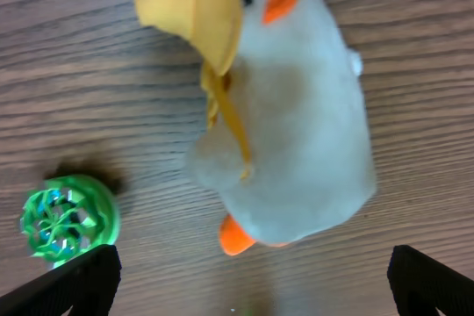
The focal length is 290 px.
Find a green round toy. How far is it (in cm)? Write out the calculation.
Position in the image: (69, 219)
Edge pixels: (25, 234), (113, 198)
Size in the image = √((113 − 25)² + (234 − 198)²) = 95 px
Real size ≈ 5.2 cm
Depth = focal length × real size ÷ size in the image = 290 × 5.2 ÷ 95 = 15.9 cm
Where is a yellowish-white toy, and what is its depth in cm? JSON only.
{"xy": [280, 156], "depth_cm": 10.0}
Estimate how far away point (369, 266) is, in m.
0.260
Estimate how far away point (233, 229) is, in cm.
14.6
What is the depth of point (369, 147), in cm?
10.8
